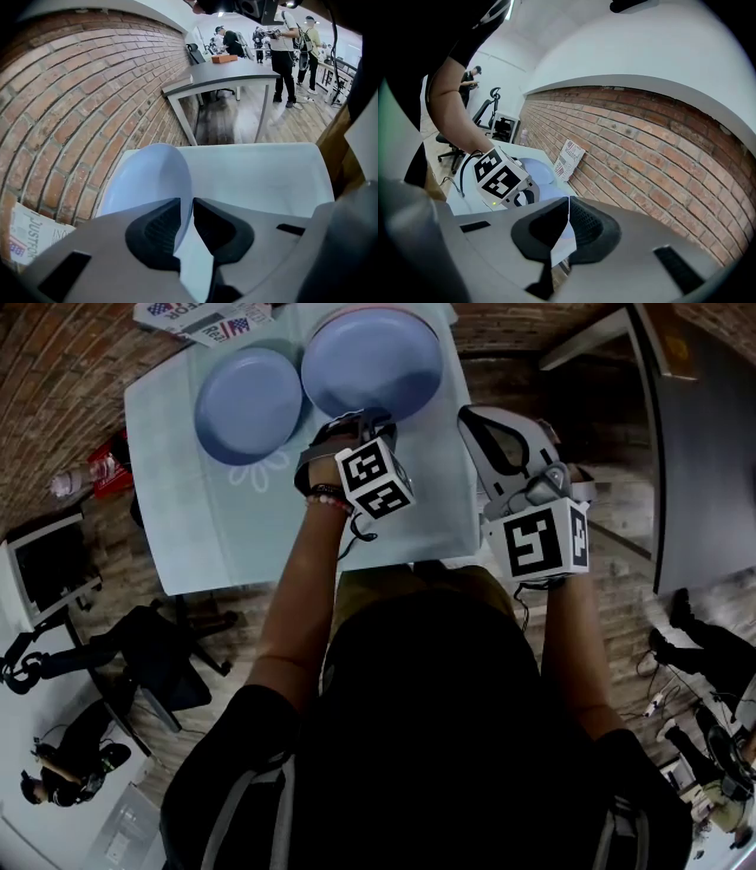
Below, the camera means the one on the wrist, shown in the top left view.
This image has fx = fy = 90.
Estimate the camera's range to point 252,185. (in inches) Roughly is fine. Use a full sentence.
In this image, the depth of point 252,185 is roughly 6 inches.
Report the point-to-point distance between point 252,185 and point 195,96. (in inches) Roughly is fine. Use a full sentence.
In the real scene, point 252,185 and point 195,96 are separated by 77 inches, point to point.
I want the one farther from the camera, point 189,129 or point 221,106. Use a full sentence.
Out of point 189,129 and point 221,106, the one further from the camera is point 221,106.
